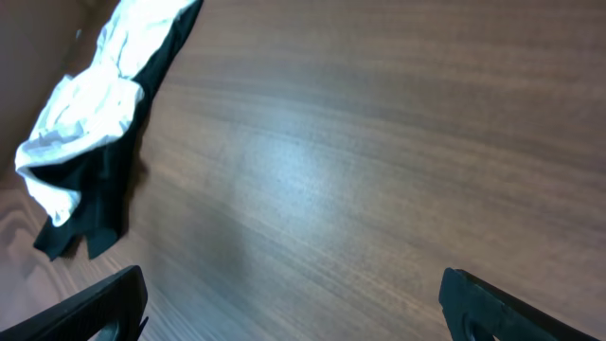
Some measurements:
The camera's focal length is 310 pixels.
To be in line with the black garment at pixel x=93, y=174, the fingertips should slide 0.293 metres to the left.
Along the gripper's pointing direction, the black garment at pixel x=93, y=174 lies ahead of the fingertips by 0.313 metres.
